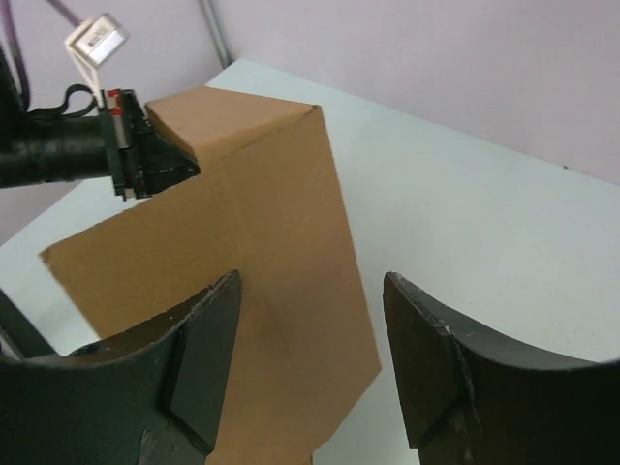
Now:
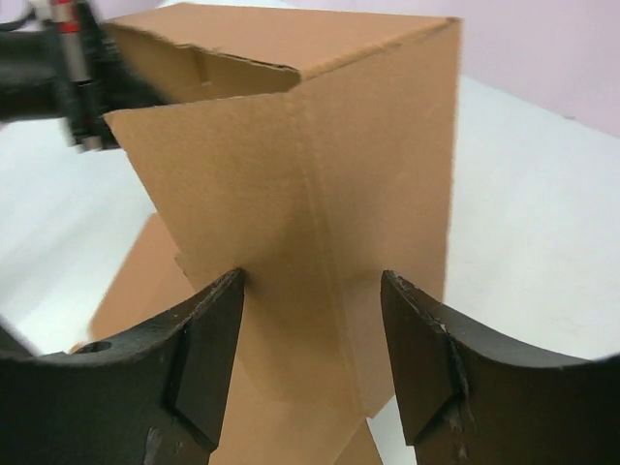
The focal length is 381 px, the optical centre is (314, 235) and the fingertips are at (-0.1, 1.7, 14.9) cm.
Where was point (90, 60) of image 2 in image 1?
[131, 132]
